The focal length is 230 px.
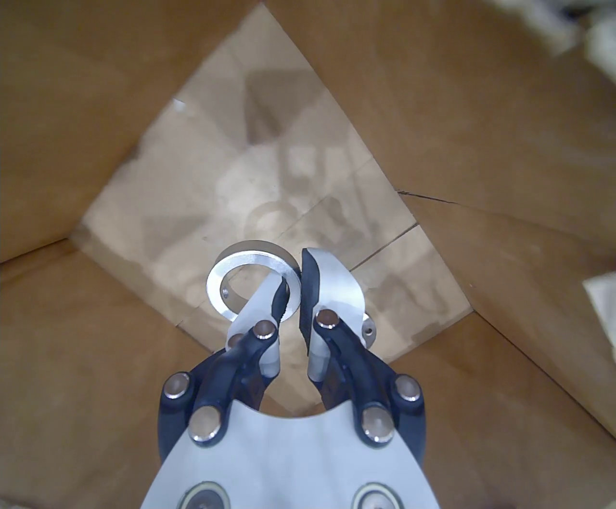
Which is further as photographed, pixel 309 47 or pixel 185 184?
pixel 185 184

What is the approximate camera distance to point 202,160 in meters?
0.165

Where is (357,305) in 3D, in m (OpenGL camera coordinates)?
(0.022, -0.020, -0.093)

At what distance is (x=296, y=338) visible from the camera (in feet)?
0.752

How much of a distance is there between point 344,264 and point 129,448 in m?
0.186

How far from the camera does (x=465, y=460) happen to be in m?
0.144

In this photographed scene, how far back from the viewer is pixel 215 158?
16.5 centimetres

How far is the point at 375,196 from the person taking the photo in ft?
0.586

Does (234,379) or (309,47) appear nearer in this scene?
(234,379)

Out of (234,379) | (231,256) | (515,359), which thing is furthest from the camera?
(515,359)

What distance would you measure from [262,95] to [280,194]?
6.7cm

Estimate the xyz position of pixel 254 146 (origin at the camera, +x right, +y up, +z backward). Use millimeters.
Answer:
(-33, 75, -162)

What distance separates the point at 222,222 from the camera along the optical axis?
183 mm

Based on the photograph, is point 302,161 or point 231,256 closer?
point 231,256

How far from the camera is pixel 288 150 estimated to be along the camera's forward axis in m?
0.164

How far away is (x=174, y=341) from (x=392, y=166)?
22.4 cm

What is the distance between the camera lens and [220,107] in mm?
153

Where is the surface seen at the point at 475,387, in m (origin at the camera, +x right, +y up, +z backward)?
(0.131, -0.099, -0.169)

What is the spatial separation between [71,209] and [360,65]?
0.205 metres

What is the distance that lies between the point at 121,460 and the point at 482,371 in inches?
9.77

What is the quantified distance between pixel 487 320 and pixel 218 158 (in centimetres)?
25.8

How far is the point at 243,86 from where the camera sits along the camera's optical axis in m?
0.148

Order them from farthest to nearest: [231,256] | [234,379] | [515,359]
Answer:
[515,359] → [231,256] → [234,379]
